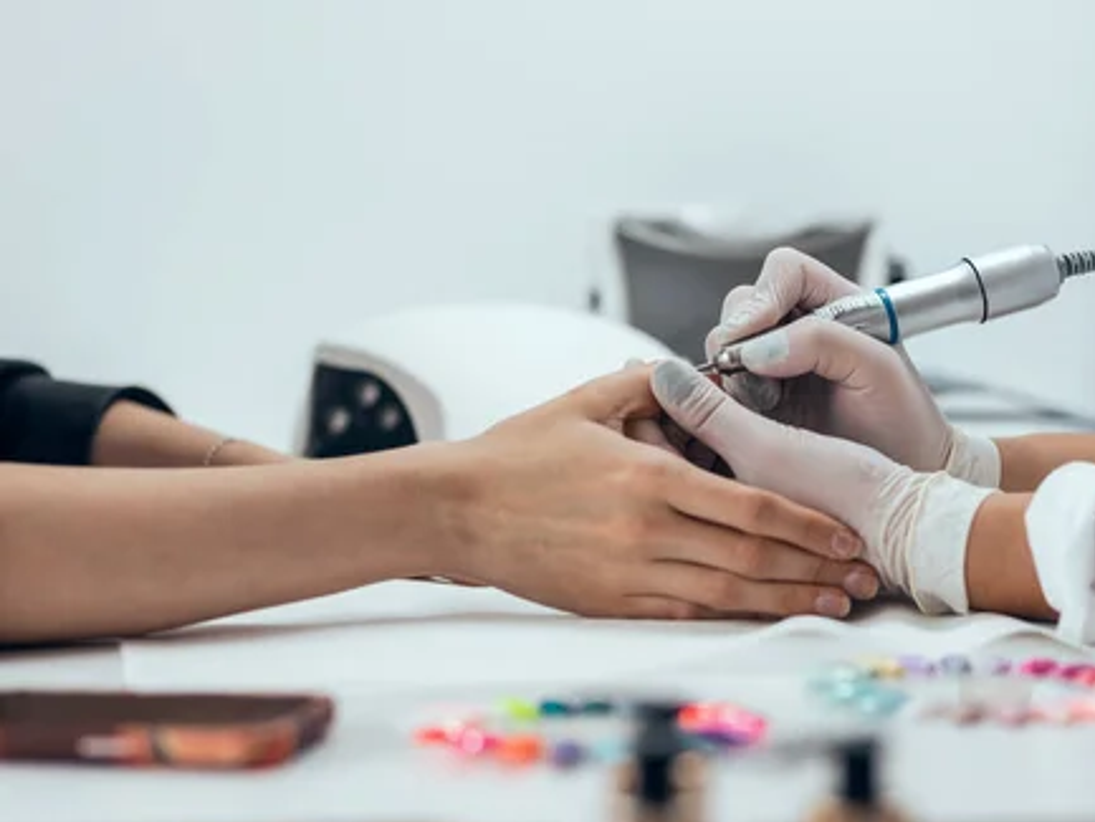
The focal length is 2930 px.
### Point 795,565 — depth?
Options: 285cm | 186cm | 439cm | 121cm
121cm

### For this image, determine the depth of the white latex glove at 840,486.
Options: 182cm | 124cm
124cm

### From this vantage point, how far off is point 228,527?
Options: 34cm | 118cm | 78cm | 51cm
118cm

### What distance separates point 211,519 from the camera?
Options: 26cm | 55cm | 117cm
117cm

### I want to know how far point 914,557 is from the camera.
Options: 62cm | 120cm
120cm

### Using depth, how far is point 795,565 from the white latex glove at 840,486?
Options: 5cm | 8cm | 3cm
5cm

